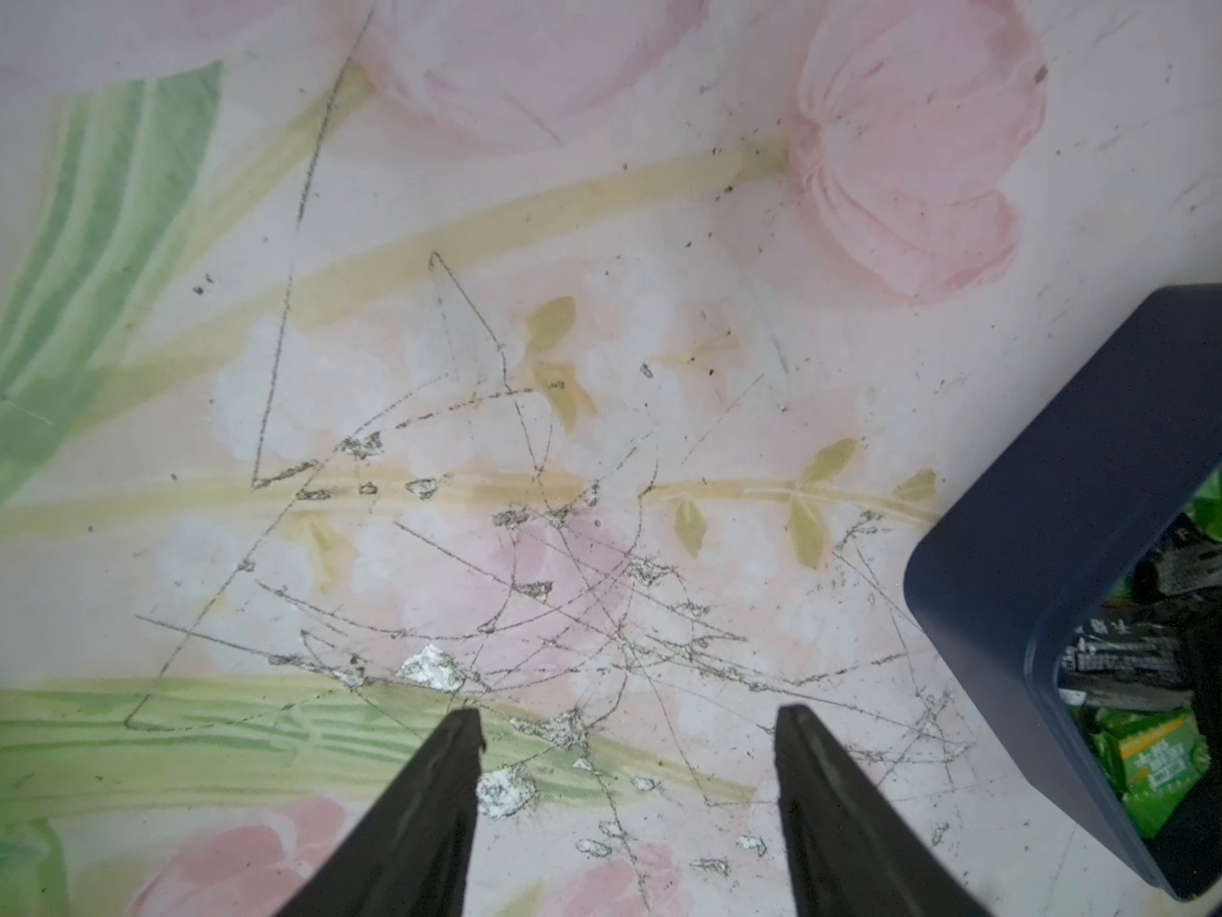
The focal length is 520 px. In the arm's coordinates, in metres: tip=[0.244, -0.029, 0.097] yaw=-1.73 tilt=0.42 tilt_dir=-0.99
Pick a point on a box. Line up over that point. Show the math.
Box: at (1081, 494)
Where the gripper would land: (553, 561)
Error right in the image ~ 0.186 m
Error up in the image ~ 0.017 m
Image right, in the arm's axes = (cos(yaw), sin(yaw)) = (cos(-1.73), sin(-1.73)) = (-0.159, -0.987)
Image up, in the arm's axes = (-sin(yaw), cos(yaw)) = (0.987, -0.159)
Move = error right * image right + error up * image up = 0.186 * (-0.159, -0.987) + 0.017 * (0.987, -0.159) = (-0.013, -0.186) m
Goal = tip + move = (0.244, -0.029) + (-0.013, -0.186) = (0.231, -0.215) m
Length of the move = sqrt((-0.013)**2 + (-0.186)**2) = 0.186 m
Lined up to begin with (within 0.02 m)? 0.186 >= 0.02, so no
